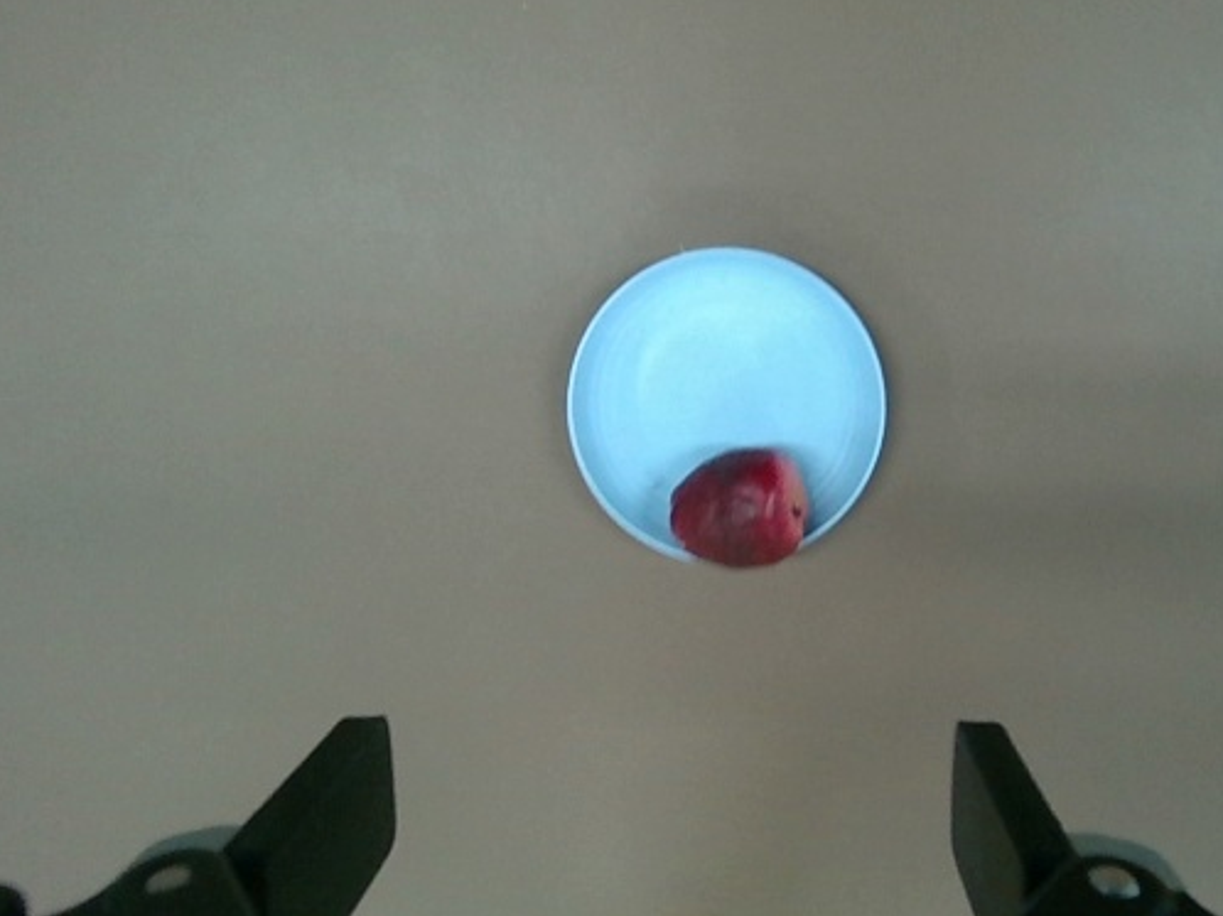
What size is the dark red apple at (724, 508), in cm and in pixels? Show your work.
Physical size ≈ 8.2 cm
Edges: (671, 508), (806, 508)
Apparent size = 806 − 671 = 135 px
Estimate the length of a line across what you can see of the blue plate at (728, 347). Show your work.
Physical size ≈ 19.8 cm
Edges: (567, 422), (881, 378)
Apparent size = √((881 − 567)² + (422 − 378)²) = 317 px
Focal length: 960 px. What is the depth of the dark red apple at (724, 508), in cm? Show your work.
Depth = focal length × physical size / apparent size = 960 × 8.2 / 135 = 58.3 cm
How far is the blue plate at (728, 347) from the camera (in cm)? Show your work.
Depth = focal length × physical size / apparent size = 960 × 19.8 / 317 = 60.0 cm
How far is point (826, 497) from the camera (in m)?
0.608
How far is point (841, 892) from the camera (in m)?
0.667
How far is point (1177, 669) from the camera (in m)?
0.634
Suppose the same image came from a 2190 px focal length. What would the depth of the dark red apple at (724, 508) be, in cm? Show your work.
Depth = focal length × physical size / apparent size = 2190 × 8.2 / 135 = 133.0 cm
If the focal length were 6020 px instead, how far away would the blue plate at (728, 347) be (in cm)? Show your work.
Depth = focal length × physical size / apparent size = 6020 × 19.8 / 317 = 376.0 cm
